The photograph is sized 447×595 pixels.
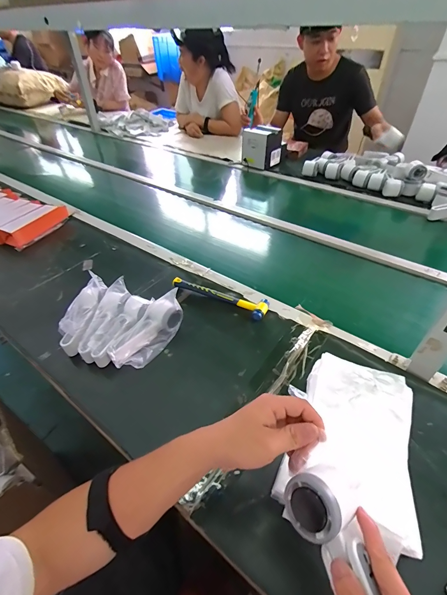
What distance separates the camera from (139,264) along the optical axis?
84.9 cm

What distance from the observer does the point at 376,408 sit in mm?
451

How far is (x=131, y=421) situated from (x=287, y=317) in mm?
399

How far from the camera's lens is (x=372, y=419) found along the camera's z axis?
17.36 inches

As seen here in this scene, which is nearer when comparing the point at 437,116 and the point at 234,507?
the point at 234,507

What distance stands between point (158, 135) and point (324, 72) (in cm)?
94.5

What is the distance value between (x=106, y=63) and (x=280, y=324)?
2.331 m

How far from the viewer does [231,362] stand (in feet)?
1.985

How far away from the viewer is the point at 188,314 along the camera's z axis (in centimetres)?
70.5

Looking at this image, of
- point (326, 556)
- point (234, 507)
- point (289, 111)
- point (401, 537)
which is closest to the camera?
point (326, 556)

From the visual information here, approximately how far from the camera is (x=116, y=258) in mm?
876

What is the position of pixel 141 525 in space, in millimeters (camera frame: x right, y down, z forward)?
(-86, 240, 313)

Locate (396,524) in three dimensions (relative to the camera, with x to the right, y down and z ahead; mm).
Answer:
(207, 272, 355)

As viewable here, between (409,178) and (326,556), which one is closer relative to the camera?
(326,556)

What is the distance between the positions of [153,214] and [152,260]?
2.165ft

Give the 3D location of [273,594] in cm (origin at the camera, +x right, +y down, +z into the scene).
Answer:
(6.2, 36.8, 36.8)

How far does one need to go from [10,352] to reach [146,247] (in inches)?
50.08

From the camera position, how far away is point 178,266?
834 millimetres

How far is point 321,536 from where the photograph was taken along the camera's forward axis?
280 millimetres

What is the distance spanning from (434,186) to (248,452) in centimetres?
113.4

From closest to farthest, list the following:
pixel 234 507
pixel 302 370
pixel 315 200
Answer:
1. pixel 234 507
2. pixel 302 370
3. pixel 315 200

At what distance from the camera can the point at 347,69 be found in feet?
4.371
